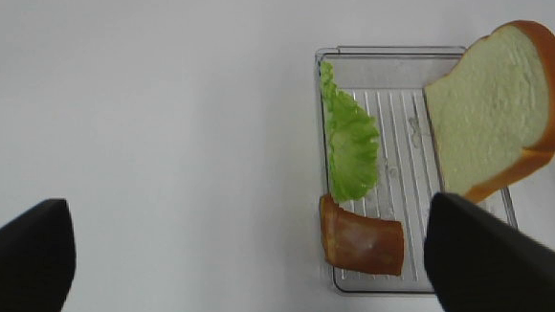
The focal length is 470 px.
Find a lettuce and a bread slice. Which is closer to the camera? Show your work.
Lettuce: pixel (351, 133), depth ≈ 40.8 cm
Bread slice: pixel (492, 109), depth ≈ 33.5 cm
Compare the depths: 33.5 < 40.8
Answer: bread slice
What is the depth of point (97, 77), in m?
0.445
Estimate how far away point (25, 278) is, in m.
0.096
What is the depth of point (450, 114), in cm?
38.9
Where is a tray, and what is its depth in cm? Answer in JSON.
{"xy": [386, 78], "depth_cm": 43.0}
